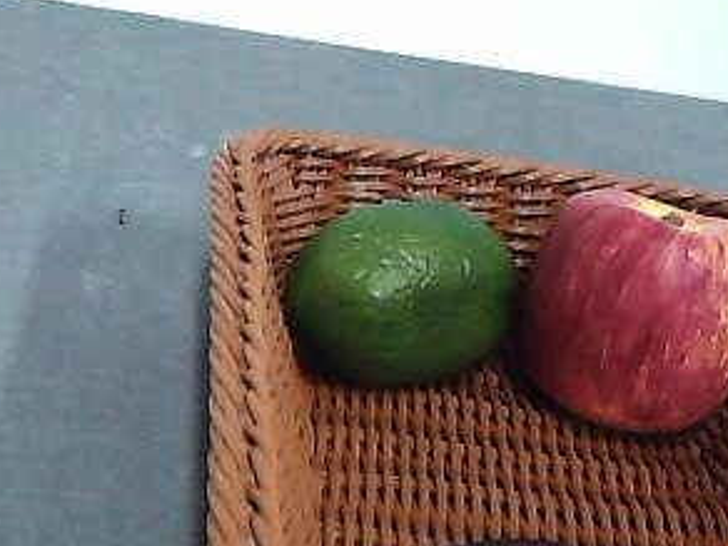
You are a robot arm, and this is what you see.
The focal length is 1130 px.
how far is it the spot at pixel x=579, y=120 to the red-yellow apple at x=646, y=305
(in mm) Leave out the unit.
375
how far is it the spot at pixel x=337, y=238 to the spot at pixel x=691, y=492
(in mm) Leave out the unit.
132
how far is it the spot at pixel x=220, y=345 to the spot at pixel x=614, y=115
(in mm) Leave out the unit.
497
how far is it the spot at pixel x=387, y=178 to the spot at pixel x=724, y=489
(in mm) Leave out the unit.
151
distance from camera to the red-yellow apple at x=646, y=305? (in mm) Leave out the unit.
339
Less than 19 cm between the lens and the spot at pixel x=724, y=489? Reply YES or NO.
NO.
